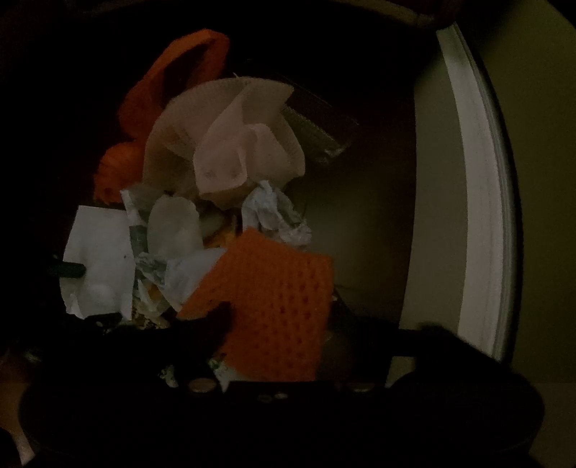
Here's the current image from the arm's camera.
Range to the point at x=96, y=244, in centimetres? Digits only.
23.6
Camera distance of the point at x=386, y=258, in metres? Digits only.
0.245
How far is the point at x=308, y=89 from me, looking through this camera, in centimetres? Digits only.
28.1
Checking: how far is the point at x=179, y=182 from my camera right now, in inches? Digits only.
9.7
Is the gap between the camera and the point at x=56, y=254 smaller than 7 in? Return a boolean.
false
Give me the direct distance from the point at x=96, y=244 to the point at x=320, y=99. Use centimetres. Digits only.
30.2
